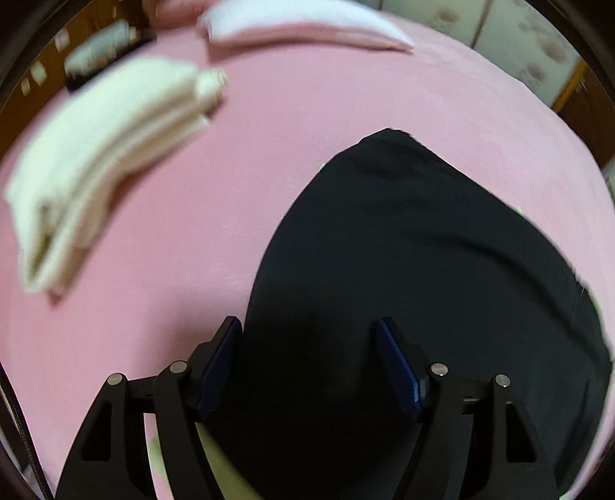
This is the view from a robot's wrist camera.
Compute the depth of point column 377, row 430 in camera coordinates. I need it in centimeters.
About 9.1 cm
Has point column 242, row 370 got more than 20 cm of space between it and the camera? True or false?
False
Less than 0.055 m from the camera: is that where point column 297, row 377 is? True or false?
False
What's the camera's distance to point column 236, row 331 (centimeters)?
About 10.3 cm
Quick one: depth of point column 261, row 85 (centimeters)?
About 17.4 cm
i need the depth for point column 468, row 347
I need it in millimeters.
About 102 mm
